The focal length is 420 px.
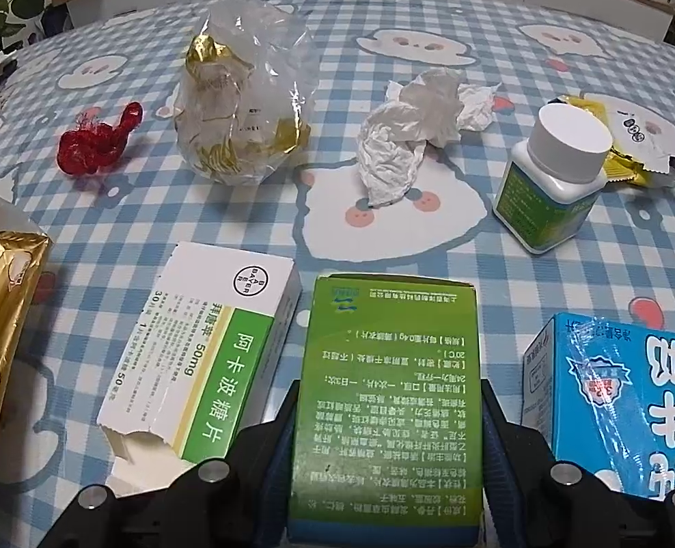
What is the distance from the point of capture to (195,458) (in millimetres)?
134

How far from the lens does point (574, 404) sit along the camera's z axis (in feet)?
0.39

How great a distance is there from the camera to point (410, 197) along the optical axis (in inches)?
8.90

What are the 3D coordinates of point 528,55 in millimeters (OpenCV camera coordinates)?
(171, -208, 327)

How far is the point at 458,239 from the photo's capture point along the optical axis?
0.21 meters

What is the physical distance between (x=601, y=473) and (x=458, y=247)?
0.13m

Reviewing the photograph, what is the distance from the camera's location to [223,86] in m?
0.18

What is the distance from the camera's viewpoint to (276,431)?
93 millimetres

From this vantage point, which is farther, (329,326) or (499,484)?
(329,326)

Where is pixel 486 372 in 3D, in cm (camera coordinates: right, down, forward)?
(6.3, 4.2, 16.8)

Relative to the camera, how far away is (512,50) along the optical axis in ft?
1.09

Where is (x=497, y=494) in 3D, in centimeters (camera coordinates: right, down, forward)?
(3.4, 4.8, 7.8)

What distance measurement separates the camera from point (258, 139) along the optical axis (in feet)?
0.65

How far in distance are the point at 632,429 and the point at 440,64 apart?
0.31 metres

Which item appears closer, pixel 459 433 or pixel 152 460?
pixel 459 433

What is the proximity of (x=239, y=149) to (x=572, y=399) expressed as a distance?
17.0cm

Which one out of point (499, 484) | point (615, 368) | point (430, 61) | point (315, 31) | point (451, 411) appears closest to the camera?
point (499, 484)

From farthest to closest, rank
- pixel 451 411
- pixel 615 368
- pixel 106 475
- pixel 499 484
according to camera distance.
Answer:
pixel 106 475 → pixel 615 368 → pixel 451 411 → pixel 499 484

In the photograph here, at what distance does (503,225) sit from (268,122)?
135 millimetres

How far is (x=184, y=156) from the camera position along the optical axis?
0.696 ft

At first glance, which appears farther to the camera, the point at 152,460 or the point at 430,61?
the point at 430,61

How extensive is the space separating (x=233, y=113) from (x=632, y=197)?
9.57 inches

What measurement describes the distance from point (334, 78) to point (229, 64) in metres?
0.14
